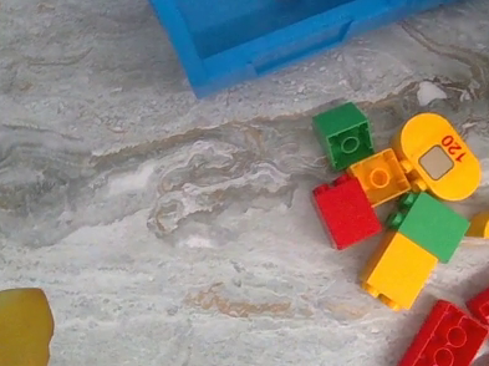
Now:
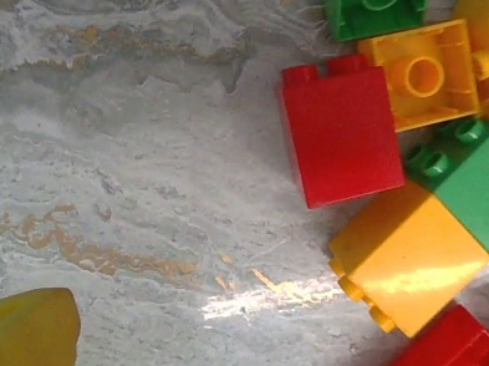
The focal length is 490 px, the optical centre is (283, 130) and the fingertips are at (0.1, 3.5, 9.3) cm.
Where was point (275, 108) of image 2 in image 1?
[313, 210]
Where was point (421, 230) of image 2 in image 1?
[397, 252]
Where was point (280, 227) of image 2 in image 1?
[330, 273]
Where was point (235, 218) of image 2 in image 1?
[305, 273]
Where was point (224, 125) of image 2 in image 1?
[290, 224]
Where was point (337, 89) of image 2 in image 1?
[339, 192]
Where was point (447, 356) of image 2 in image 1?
[435, 324]
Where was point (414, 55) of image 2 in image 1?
[372, 168]
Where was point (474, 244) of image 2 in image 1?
[427, 254]
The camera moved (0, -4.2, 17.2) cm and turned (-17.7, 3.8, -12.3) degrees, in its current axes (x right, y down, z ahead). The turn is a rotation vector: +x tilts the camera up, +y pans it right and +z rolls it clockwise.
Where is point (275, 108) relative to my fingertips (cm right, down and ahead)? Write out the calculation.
In image 1: (313, 210)
Lens distortion: small
Corrected for the turn = (313, 210) rotated by (17.7, -3.8, 12.3) degrees = (279, 60)
Parallax in y = 60 - 108 = -48 px
Pixels from centre = 60 - 130 = -70 px
Depth = (focal length · move down - pixels from centre · move ahead) / parallax = (490 · (-4.2) - (-70) · 17.2) / (-48) = (-2058 - (-1204)) / (-48) = -854 / (-48) = 17.8 cm
Right of the camera = (x - centre x) · depth / focal length = (275 - 283) · 17.8 / 490 = -0.3 cm
Down from the camera = (y - centre y) · depth / focal length = (108 - 130) · 17.8 / 490 = -0.8 cm
From the fingertips = (right, down, depth) - fingertips = (-0.3, -0.8, 17.8) - (0.1, 3.5, 9.3) = (-0.4, -4.3, 8.5) cm
Between the fingers? no
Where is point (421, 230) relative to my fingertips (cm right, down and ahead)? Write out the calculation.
In image 1: (397, 252)
Lens distortion: small
Corrected for the turn = (397, 252) rotated by (17.7, -3.8, 12.3) degrees = (349, 116)
Parallax in y = 116 - 230 = -114 px
Pixels from centre = 116 - 130 = -14 px
Depth = (focal length · move down - pixels from centre · move ahead) / parallax = (490 · (-4.2) - (-14) · 17.2) / (-114) = (-2058 - (-240.8)) / (-114) = -1817.2 / (-114) = 15.9 cm
Right of the camera = (x - centre x) · depth / focal length = (421 - 283) · 15.9 / 490 = 4.5 cm
Down from the camera = (y - centre y) · depth / focal length = (230 - 130) · 15.9 / 490 = 3.2 cm
From the fingertips = (right, down, depth) - fingertips = (4.5, 3.2, 15.9) - (0.1, 3.5, 9.3) = (4.4, -0.3, 6.6) cm
Between the fingers? no
